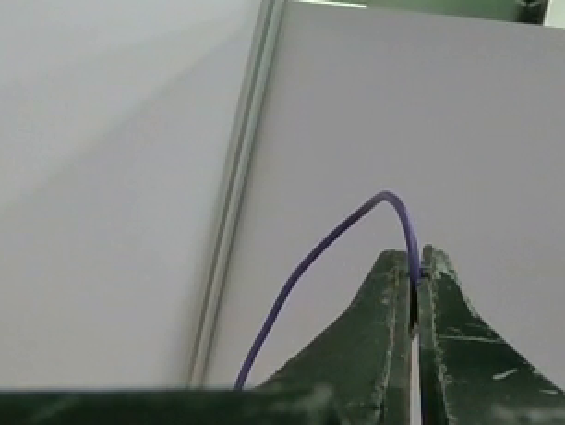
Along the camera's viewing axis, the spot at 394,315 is 10.5 centimeters out.
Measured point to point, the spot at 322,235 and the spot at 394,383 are 101.0 centimeters apart.
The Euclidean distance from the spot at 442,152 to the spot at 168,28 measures 41.0 centimeters.
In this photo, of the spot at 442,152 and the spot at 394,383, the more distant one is the spot at 442,152.
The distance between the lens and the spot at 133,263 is 105.7 centimeters.
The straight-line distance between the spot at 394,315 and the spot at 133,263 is 97.8 centimeters.
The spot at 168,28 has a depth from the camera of 100.9 centimeters.
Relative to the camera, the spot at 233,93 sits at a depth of 114.1 centimeters.
